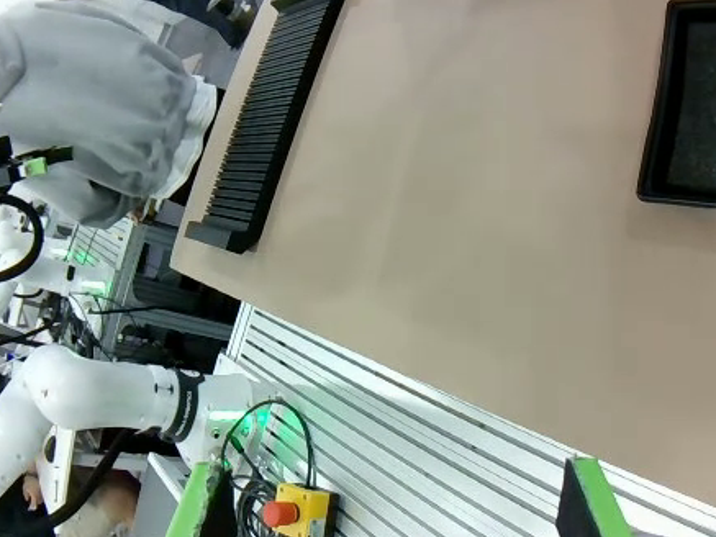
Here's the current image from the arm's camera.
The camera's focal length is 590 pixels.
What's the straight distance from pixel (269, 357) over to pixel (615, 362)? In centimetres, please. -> Close to 73.8 centimetres.
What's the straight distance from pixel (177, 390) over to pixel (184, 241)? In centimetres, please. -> Close to 29.5 centimetres.
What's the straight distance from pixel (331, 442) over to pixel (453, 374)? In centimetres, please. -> Close to 38.9 centimetres.
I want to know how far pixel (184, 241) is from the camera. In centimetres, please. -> Looks like 110.0 centimetres.
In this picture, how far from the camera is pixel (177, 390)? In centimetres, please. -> 96.0 centimetres from the camera.
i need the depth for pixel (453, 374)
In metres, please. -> Somewhere near 0.547 metres.
